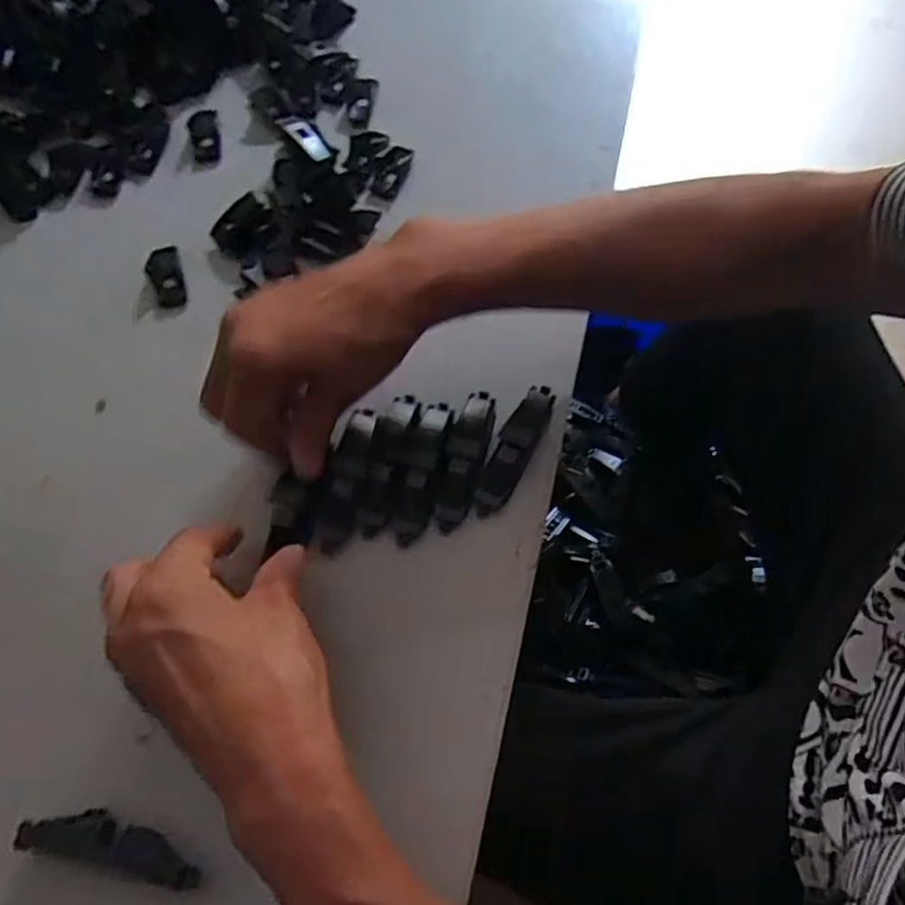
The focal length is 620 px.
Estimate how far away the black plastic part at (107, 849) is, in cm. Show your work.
Opposite edges: (18, 825), (202, 873)
Actual span ~ 8.5 cm
Span in pixels = sqrt((202 - 18)**2 + (873 - 825)**2) = 190 px
Distance = focal length * actual span / span in pixels = 620 * 8.5 / 190 = 27.7 cm
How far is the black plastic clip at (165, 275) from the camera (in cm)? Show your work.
Opposite edges: (158, 248), (174, 311)
Actual span ~ 4.0 cm
Span in pixels = sqrt((174 - 158)**2 + (311 - 248)**2) = 65 px
Distance = focal length * actual span / span in pixels = 620 * 4.0 / 65 = 38.2 cm
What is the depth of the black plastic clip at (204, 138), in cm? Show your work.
Opposite edges: (201, 109), (209, 167)
Actual span ~ 4.0 cm
Span in pixels = sqrt((209 - 201)**2 + (167 - 109)**2) = 59 px
Distance = focal length * actual span / span in pixels = 620 * 4.0 / 59 = 42.0 cm
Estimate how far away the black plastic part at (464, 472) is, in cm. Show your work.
Opposite edges: (480, 392), (448, 534)
Actual span ~ 8.0 cm
Span in pixels = sqrt((480 - 448)**2 + (534 - 392)**2) = 146 px
Distance = focal length * actual span / span in pixels = 620 * 8.0 / 146 = 34.0 cm
